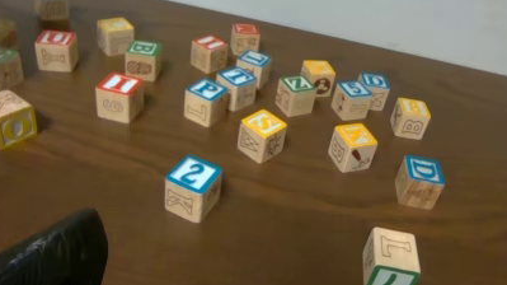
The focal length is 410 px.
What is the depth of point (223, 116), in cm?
39.7
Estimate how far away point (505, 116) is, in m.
0.53
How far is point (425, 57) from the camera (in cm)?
62.4
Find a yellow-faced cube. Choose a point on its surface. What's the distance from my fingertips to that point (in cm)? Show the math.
Where the fingertips would meet: at (306, 245), depth: about 9.5 cm
Yellow-faced cube: at (262, 134), depth: about 34.3 cm
Ahead = object depth - fingertip depth = 34.3 - 9.5 = 24.8 cm
Right of the fingertips: about -3.7 cm
Down from the fingertips: about -0.1 cm
Distance = sqrt(ahead^2 + right^2 + down^2) = sqrt(24.8^2 + (-3.7)^2 + (-0.1)^2) = 25.1 cm
